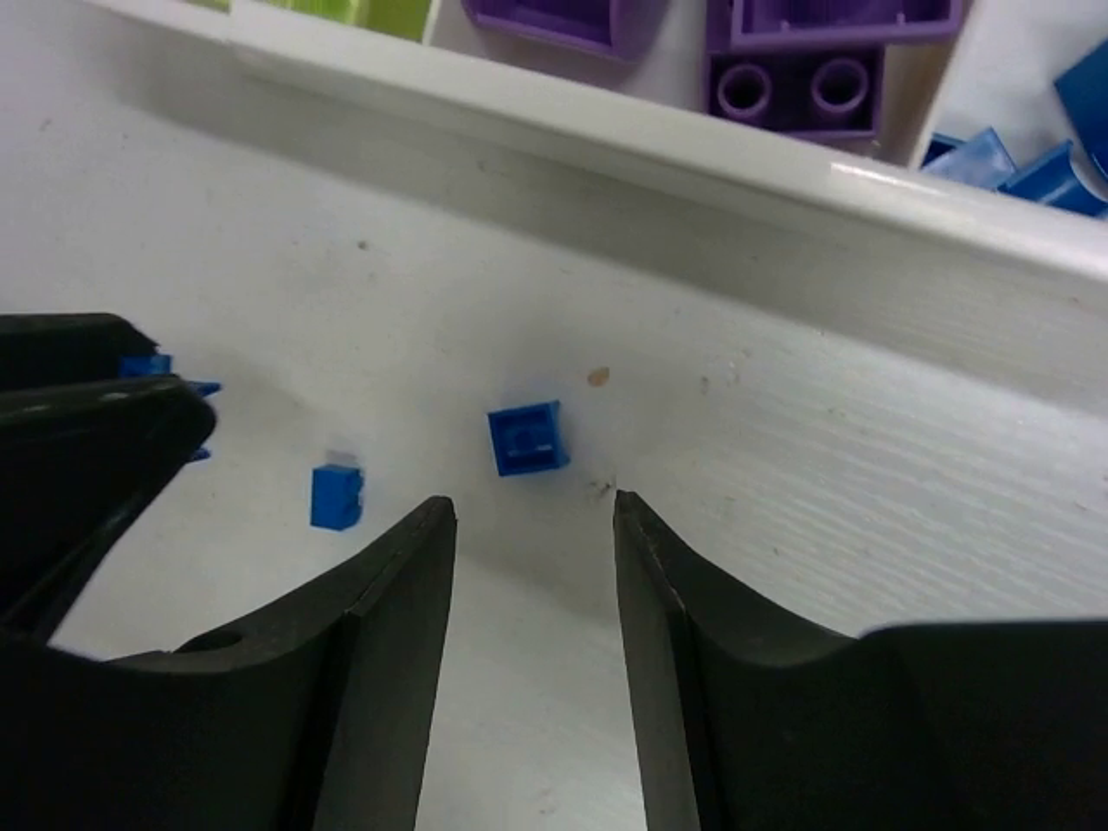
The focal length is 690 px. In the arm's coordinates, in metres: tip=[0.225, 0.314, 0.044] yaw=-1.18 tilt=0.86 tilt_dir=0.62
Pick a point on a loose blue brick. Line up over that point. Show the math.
Loose blue brick: at (528, 437)
Where the gripper would land: (558, 494)
Error right in the picture ≈ -0.005 m
Error up in the picture ≈ 0.015 m
Picture right, in the arm's axes = (cos(yaw), sin(yaw)) = (cos(-1.18), sin(-1.18)) = (0.381, -0.925)
Picture up, in the arm's axes = (-sin(yaw), cos(yaw)) = (0.925, 0.381)
Move = error right * picture right + error up * picture up = -0.005 * (0.381, -0.925) + 0.015 * (0.925, 0.381) = (0.012, 0.010) m
Goal = tip + move = (0.225, 0.314) + (0.012, 0.010) = (0.237, 0.324) m
Length of the move = sqrt(0.012^2 + 0.010^2) = 0.016 m
Lined up already (within 0.02 m)? 0.016 < 0.02, so yes
